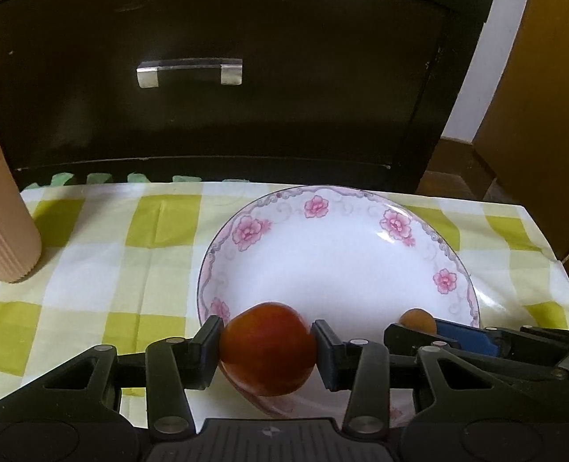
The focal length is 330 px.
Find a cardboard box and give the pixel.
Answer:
(563,85)

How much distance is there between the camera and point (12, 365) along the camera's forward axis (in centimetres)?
15.3

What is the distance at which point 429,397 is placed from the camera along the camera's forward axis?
69 mm

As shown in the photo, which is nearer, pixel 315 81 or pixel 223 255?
pixel 223 255

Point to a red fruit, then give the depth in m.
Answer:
(269, 348), 0.121 m

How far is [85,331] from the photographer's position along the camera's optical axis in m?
0.184

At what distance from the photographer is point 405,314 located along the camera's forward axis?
7.65 inches

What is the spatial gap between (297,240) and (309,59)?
0.544ft

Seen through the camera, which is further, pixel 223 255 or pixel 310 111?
pixel 310 111

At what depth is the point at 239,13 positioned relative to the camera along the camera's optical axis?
23.2 cm

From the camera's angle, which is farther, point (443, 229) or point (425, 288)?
point (443, 229)

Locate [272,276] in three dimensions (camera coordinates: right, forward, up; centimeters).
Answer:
(-0.8, 22.4, -3.1)

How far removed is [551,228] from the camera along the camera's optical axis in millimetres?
566

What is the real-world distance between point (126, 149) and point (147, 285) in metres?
0.171

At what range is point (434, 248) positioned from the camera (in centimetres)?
23.4

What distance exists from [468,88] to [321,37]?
68.0 cm

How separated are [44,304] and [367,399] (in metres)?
0.228

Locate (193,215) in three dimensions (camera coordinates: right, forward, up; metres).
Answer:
(-0.074, 0.263, 0.013)

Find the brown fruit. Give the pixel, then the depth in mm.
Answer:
[418, 320], 187 mm

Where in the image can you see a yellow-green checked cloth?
(95,289)

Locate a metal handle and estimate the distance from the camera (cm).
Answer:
[231, 73], 25.6 cm

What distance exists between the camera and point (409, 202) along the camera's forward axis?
299 mm
